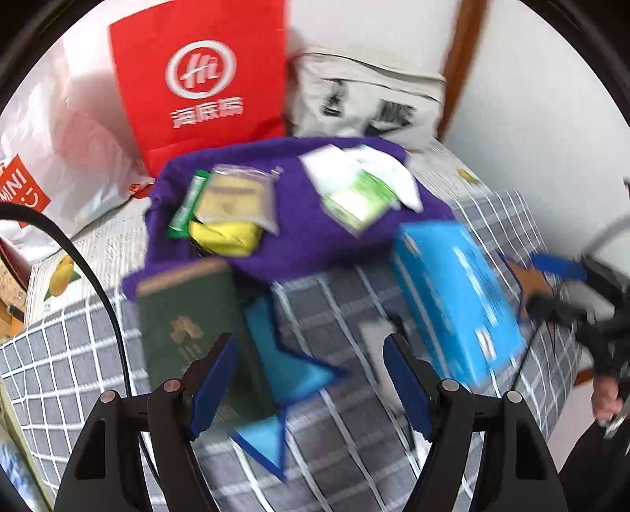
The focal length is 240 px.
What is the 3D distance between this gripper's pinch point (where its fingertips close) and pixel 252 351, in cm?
4.1

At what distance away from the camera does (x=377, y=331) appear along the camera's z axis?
21.7 cm

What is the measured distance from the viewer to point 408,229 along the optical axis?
21.4cm

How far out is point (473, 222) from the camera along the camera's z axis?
0.31m

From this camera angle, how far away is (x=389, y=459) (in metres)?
0.15

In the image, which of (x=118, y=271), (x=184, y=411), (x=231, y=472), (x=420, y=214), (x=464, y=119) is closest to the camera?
(x=184, y=411)

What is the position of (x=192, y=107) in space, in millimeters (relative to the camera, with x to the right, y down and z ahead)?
(-157, -221, 237)

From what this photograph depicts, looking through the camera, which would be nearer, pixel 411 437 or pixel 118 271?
pixel 411 437

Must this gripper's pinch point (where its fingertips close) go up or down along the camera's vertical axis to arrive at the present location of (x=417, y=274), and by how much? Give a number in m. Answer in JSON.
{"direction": "up", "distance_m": 0.034}

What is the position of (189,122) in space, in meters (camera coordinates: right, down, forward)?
(-0.166, -0.208, 0.254)

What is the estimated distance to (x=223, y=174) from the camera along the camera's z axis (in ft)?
0.84

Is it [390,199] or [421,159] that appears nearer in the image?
[390,199]

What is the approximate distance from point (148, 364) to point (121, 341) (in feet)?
0.29

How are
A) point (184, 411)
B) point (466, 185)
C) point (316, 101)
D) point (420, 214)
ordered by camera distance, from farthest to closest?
point (466, 185)
point (316, 101)
point (420, 214)
point (184, 411)

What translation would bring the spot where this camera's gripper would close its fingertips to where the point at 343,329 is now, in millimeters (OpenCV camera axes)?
(30, 16, 84)

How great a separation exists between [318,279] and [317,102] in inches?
10.80

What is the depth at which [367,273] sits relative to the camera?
25.0 cm

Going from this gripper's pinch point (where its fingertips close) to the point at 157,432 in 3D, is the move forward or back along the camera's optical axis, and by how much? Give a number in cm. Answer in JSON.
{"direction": "back", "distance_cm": 8.4}

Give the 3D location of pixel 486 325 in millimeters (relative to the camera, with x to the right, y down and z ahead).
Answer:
(150, 44, 163)

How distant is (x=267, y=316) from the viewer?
0.21 m

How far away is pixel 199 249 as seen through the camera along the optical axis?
0.21 m

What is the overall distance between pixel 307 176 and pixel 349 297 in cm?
18.3

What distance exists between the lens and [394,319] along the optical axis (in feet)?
0.74

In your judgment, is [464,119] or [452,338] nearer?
[452,338]

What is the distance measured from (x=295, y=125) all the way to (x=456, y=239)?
30.7 cm

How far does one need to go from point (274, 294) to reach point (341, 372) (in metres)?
0.09

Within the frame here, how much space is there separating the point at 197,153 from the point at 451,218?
13.80 inches
